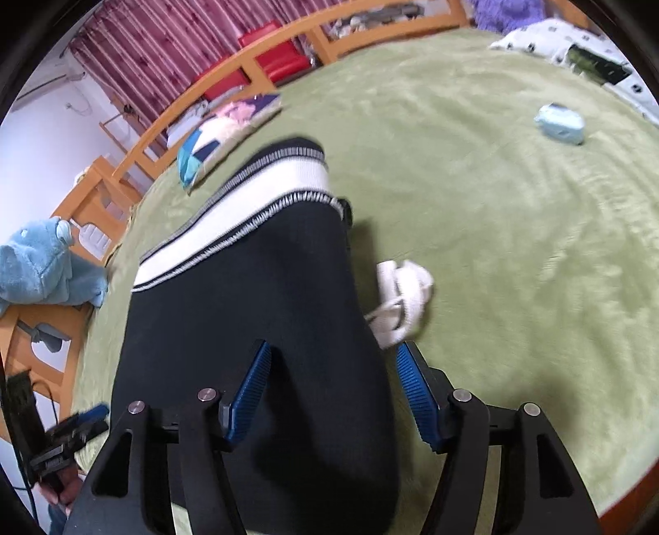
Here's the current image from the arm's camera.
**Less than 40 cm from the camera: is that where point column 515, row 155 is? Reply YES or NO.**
YES

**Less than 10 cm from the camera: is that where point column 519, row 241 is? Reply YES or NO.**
NO

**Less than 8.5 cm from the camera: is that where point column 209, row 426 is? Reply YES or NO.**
YES

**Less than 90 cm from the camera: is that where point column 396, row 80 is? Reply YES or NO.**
YES

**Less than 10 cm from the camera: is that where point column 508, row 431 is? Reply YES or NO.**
YES

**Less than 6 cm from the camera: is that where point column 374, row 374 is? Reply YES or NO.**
NO

